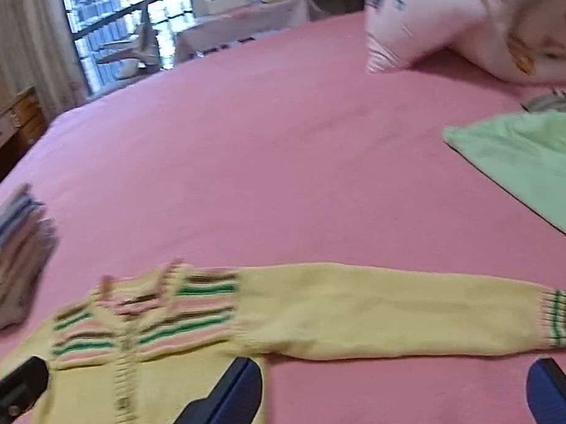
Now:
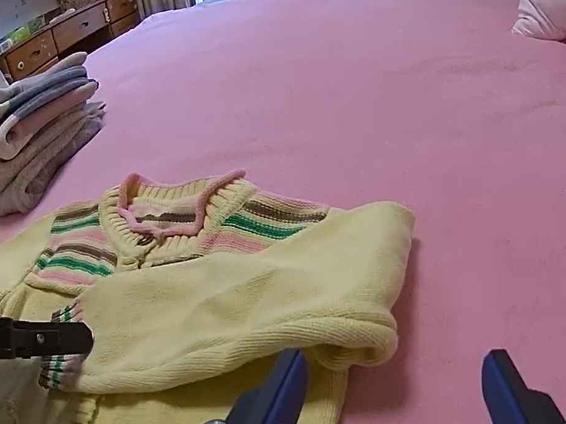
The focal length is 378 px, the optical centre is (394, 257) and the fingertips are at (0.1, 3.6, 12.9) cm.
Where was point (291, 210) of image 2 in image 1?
[216, 275]
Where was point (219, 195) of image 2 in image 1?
[168, 277]
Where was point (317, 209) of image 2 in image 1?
[232, 270]
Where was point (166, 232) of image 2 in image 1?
[141, 309]
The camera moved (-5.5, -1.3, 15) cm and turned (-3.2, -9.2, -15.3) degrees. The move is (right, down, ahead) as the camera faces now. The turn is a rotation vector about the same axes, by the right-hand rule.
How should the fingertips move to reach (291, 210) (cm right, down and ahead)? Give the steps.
Same point in image 1: (216, 275)
Lens distortion: too large to triangulate
Depth ≈ 24.9 cm
Right of the camera ≈ -6.9 cm
Down from the camera ≈ -3.2 cm
Offset = (right, down, depth) − fingertips = (-6.9, -3.2, 24.9) − (0.1, 3.6, 12.9) = (-7.0, -6.8, 12.0) cm
If I closed now, would that point be between the fingertips? no
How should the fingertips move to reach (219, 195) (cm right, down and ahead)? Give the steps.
Same point in image 1: (168, 277)
Lens distortion: too large to triangulate
Depth ≈ 25.2 cm
Right of the camera ≈ -12.7 cm
Down from the camera ≈ -4.5 cm
Offset = (right, down, depth) − fingertips = (-12.7, -4.5, 25.2) − (0.1, 3.6, 12.9) = (-12.8, -8.1, 12.3) cm
If I closed now, would that point be between the fingertips? no
